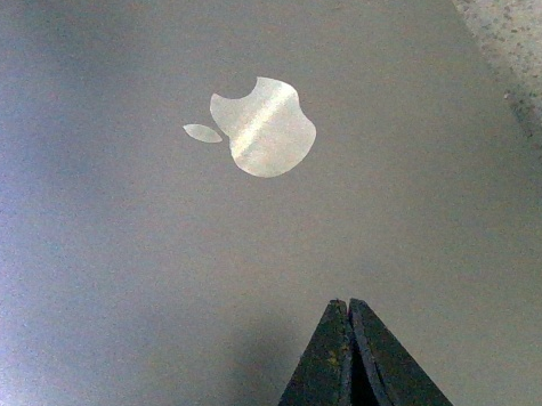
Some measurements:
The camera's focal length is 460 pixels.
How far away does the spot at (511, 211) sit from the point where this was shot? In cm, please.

17.2 cm

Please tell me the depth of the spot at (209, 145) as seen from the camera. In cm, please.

15.2 cm

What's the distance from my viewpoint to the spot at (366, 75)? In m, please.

0.172 m

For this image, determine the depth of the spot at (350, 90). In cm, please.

16.9 cm

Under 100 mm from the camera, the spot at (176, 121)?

no

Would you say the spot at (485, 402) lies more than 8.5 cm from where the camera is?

yes

